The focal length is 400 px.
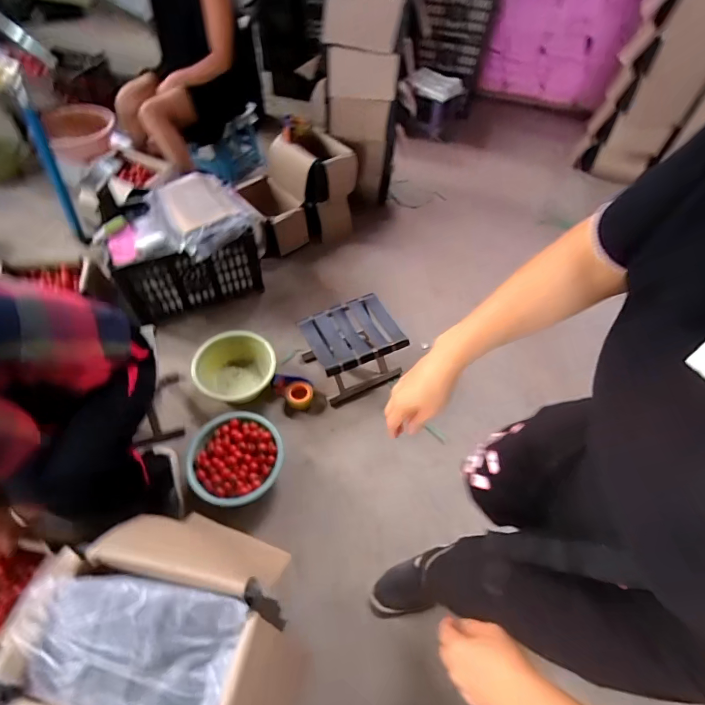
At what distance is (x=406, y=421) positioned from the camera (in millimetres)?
530

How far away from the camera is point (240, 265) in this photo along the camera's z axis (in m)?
1.51

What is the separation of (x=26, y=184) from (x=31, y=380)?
166.3 centimetres

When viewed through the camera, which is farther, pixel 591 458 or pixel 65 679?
pixel 65 679

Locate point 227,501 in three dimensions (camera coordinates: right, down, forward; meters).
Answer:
(-0.332, 0.395, 1.059)

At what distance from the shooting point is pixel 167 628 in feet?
1.87

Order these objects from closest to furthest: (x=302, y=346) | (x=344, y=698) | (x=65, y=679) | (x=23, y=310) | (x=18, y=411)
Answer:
(x=65, y=679)
(x=18, y=411)
(x=23, y=310)
(x=344, y=698)
(x=302, y=346)

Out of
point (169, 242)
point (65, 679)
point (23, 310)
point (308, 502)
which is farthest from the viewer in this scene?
point (169, 242)

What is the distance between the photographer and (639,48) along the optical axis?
5.908 ft

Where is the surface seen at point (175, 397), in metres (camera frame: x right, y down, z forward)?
(-0.578, 0.147, 1.304)

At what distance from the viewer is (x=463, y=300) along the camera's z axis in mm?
1984

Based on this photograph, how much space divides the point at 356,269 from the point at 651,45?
1.68 meters

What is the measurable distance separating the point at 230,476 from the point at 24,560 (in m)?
0.45

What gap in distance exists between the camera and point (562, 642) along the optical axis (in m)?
0.51

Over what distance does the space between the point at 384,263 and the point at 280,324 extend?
566mm

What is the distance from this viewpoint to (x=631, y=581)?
1.179ft

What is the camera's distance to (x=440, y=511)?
3.694 ft

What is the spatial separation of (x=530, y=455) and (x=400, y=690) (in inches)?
27.39

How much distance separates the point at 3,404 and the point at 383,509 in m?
0.90

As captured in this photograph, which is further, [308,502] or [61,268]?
[61,268]

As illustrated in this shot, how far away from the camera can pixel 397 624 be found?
0.99 metres

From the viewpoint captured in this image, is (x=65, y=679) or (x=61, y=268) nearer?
(x=65, y=679)

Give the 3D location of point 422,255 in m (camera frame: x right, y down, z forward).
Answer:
(0.346, -0.476, 1.959)
